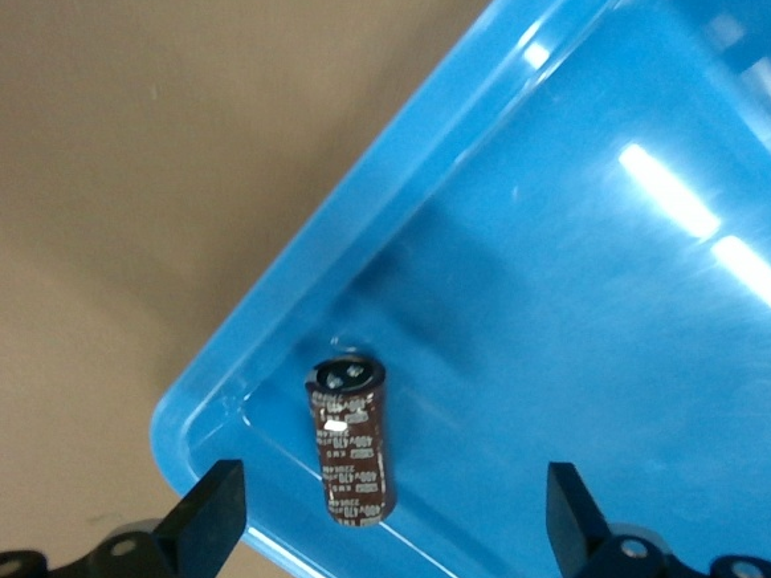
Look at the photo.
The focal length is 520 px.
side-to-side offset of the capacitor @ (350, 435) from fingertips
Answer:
Left: 1.9 centimetres
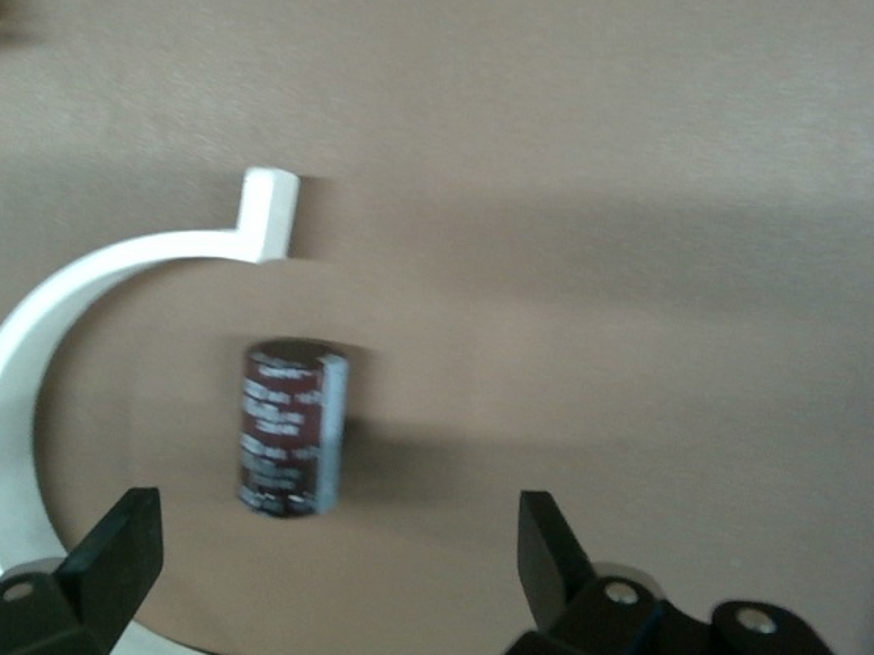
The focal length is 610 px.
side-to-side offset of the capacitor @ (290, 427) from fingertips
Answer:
Left: 1.4 centimetres
